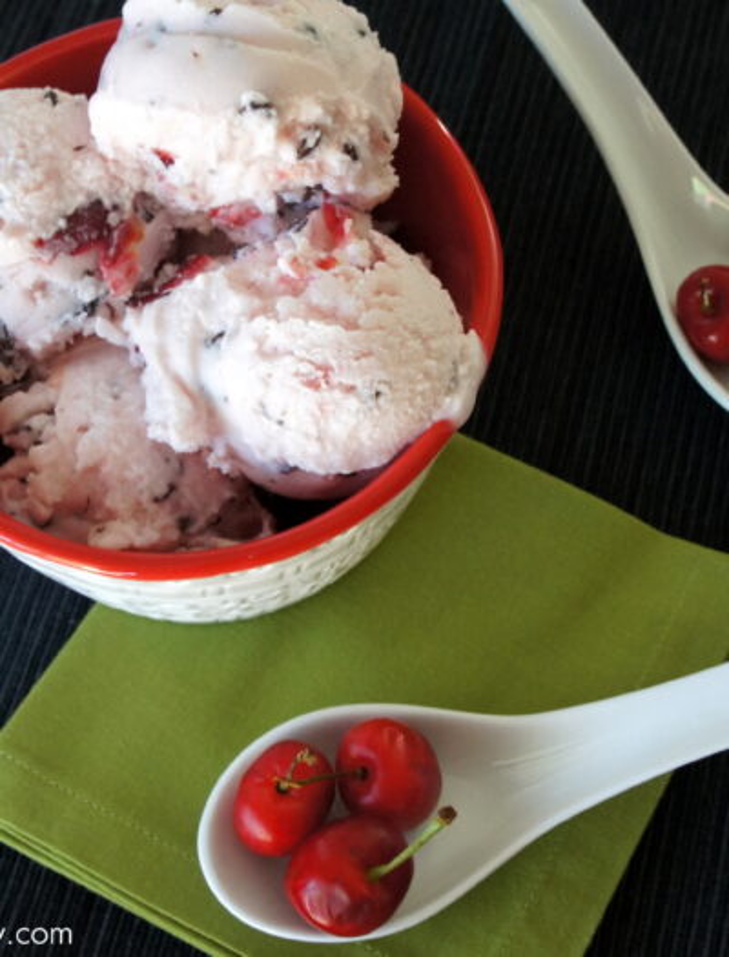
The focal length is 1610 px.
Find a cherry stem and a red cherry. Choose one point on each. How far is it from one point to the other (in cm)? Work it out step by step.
Cherry stem: pixel (312, 779), depth ≈ 31.0 cm
Red cherry: pixel (354, 872), depth ≈ 30.2 cm
Offset across the image ≈ 1.8 cm
Depth offset = 31.0 - 30.2 = 0.8 cm
Distance = √(offset across the image² + depth offset²) = √(1.8² + 0.8²) = 2.0 cm
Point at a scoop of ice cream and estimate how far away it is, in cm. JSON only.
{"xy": [305, 356], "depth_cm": 28.3}
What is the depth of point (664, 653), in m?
0.345
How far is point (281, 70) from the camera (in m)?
0.284
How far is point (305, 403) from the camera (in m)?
0.284
